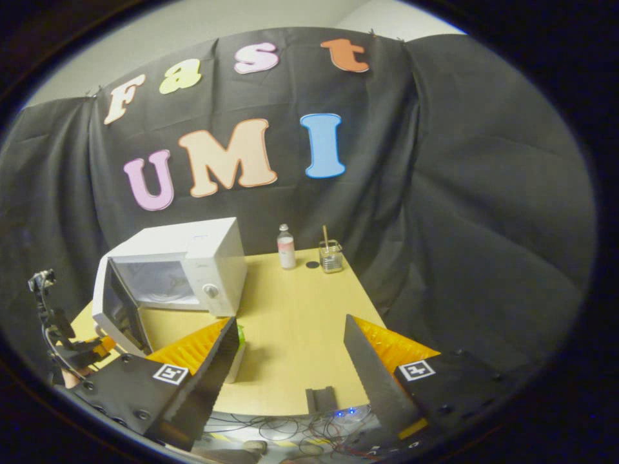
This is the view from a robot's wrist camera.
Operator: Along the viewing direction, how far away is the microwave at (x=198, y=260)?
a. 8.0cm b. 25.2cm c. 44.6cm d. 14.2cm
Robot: c.
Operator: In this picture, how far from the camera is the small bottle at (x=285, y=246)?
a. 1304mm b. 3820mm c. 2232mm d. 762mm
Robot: d.
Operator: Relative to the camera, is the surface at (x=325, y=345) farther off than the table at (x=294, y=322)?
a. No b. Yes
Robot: a.
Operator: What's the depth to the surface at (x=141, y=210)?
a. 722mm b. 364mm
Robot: a.
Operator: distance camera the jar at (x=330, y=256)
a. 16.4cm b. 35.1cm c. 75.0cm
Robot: c.
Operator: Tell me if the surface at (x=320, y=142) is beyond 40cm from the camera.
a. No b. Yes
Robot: b.
